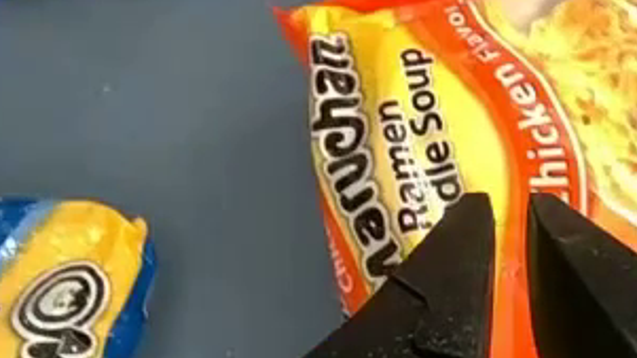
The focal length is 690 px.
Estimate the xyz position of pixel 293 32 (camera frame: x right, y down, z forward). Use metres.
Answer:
(-0.007, -0.044, 0.208)

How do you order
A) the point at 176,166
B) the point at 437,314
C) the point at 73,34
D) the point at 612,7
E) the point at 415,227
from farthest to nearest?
1. the point at 73,34
2. the point at 176,166
3. the point at 612,7
4. the point at 415,227
5. the point at 437,314

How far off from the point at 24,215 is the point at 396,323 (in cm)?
16.8

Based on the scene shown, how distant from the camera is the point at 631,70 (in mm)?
174

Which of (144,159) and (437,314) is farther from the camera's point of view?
(144,159)

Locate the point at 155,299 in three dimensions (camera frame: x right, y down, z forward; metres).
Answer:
(-0.045, 0.034, 0.217)

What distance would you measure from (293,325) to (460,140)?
0.239 ft

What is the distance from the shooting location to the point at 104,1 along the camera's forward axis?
0.273m

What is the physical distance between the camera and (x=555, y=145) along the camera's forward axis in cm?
16.6

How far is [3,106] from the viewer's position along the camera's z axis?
0.262m

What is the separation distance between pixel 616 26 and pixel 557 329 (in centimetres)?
13.0

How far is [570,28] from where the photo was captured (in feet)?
0.604

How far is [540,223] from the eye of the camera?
3.52 inches

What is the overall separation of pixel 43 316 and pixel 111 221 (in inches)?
1.13

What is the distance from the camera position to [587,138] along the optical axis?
0.547 ft

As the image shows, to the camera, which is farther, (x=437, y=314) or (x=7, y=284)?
(x=7, y=284)

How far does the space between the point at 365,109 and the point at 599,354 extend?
0.400ft

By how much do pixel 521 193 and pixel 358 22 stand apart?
0.071 meters

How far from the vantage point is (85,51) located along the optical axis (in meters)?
0.265

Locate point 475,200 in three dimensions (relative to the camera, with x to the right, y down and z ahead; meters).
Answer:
(0.023, 0.003, 0.100)

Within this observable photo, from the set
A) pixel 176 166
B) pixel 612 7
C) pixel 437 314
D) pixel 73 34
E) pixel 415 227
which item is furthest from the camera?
pixel 73 34

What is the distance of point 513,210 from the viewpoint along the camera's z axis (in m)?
0.161
